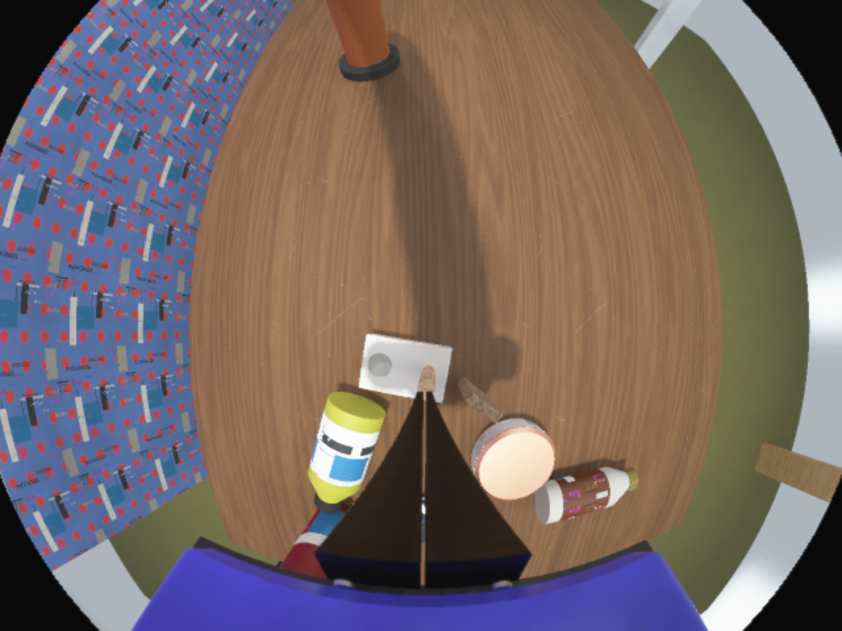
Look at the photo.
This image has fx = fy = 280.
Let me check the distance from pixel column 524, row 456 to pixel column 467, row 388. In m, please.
0.097 meters
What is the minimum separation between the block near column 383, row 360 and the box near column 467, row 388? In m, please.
0.013 meters
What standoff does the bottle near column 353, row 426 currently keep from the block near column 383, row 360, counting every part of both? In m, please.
0.016 meters
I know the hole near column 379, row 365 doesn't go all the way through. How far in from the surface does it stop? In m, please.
0.009 meters
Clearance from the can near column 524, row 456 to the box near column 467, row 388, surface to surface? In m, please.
0.028 meters
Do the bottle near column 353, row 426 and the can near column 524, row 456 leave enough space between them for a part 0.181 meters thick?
no
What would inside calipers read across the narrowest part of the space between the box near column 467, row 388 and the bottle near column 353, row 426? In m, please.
0.073 meters
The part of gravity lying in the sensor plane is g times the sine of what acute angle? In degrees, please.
3 deg
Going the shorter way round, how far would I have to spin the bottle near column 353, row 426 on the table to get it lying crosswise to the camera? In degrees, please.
71 deg
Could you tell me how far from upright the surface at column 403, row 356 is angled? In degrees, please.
90 deg
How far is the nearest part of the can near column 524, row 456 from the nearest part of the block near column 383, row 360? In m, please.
0.059 meters
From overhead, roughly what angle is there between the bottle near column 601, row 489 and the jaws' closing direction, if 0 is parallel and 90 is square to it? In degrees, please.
3 deg
